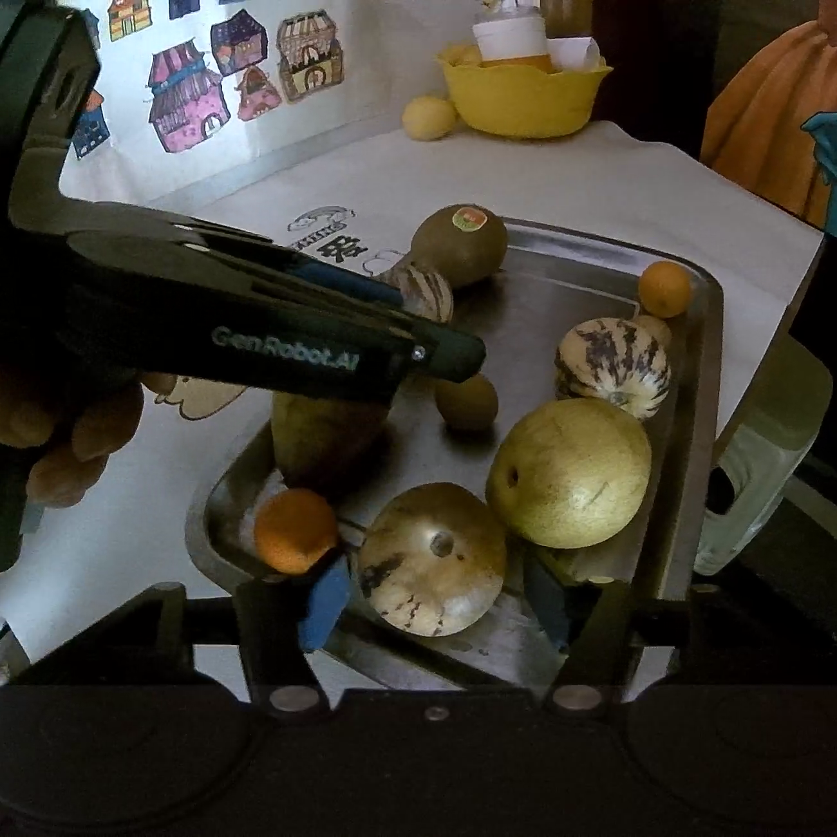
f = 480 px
### Picture a shutter sliding up over the image from the bottom. Which gets covered first: the striped pale melon or the lemon?
the striped pale melon

### If you sort the yellow-green pear and the striped pale melon by negative x ascending, which is at index 0, the striped pale melon or the yellow-green pear?
the yellow-green pear

### Is less or more of the yellow-green pear found on the photo's right half than on its left half?
more

### Switching sharp focus from the yellow-green pear to the lemon, should the focus distance move nearer or farther?
farther

### If the striped pale melon and the lemon were slid sideways until both sat on one line of sight from the camera, which would be hidden behind the other, the striped pale melon or the lemon?
the lemon

